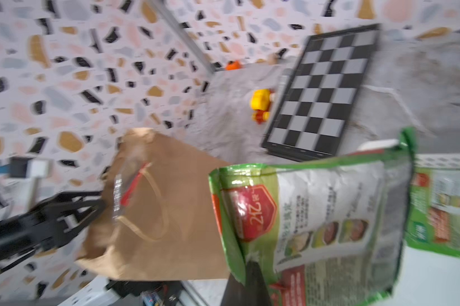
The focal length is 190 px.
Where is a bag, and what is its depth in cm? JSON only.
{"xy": [160, 242], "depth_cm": 30.4}
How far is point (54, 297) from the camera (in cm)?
64.9
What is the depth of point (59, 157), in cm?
59.2
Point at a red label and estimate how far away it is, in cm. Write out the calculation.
Pixel: (254, 206)
Edges: (249, 185), (259, 236)
Size in pixels = √((259 − 249)² + (236 − 185)²) = 52 px
True size ≈ 2.3 cm
Depth = focal length × true size ÷ size in pixels = 190 × 2.3 ÷ 52 = 8.4 cm
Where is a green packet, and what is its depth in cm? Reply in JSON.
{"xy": [323, 281], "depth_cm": 10.8}
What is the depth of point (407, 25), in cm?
43.4
